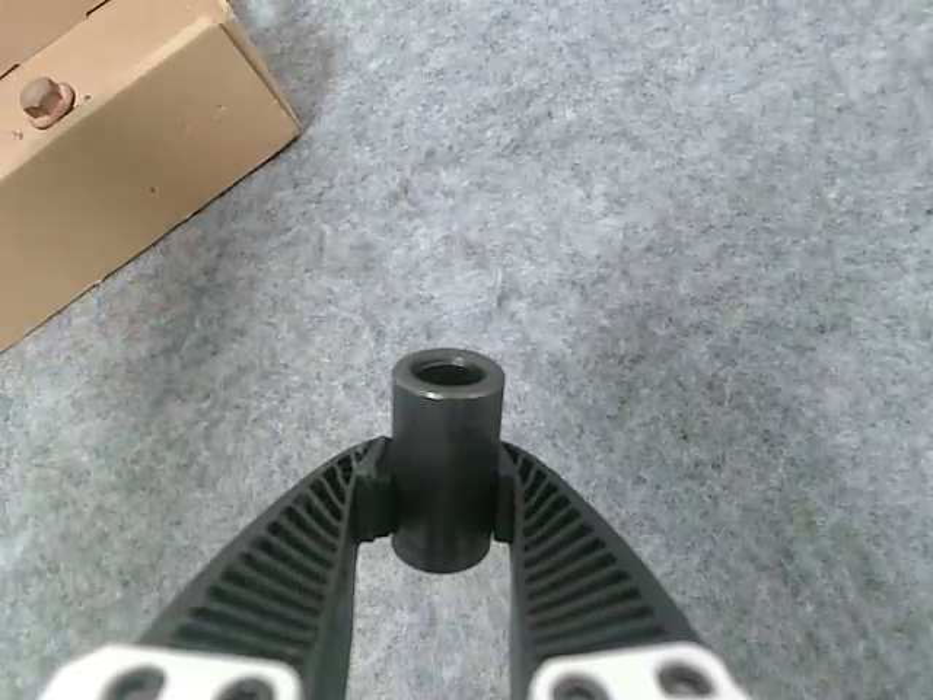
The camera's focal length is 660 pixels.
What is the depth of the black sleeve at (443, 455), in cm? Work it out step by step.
Actual size: about 4.3 cm
Edge pixels: (435, 571), (451, 349)
Apparent size = sqrt((451 - 435)^2 + (571 - 349)^2) = 223 px
Distance from the camera = focal length * actual size / apparent size = 660 * 4.3 / 223 = 12.7 cm
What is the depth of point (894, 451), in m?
0.20
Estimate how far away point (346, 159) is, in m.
0.30
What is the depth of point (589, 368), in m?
0.23
